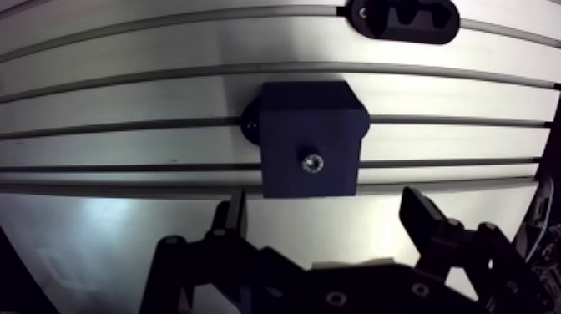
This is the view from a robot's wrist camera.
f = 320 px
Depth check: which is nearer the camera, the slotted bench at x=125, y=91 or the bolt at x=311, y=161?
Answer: bolt
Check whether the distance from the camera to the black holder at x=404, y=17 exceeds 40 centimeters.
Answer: Nope
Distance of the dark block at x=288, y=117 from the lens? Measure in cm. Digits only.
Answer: 21.9
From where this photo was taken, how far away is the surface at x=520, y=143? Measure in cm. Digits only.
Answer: 29.4
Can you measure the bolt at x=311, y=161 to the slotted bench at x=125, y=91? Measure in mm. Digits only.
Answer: 190
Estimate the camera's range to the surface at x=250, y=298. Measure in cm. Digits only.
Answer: 10.3
